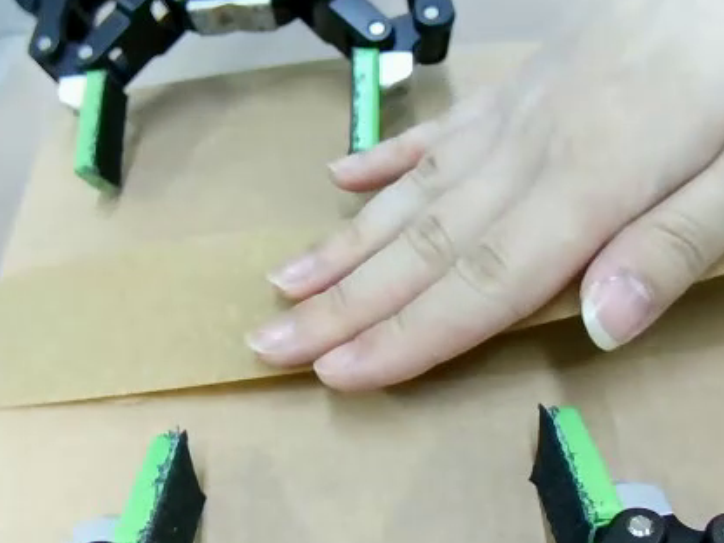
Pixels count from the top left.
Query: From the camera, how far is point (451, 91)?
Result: 239 mm
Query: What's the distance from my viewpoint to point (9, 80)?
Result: 470 mm
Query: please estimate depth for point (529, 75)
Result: 157 mm
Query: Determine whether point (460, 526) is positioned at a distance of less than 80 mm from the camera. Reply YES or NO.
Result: NO
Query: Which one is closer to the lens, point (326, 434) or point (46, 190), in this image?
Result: point (326, 434)
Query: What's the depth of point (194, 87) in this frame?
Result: 257 mm
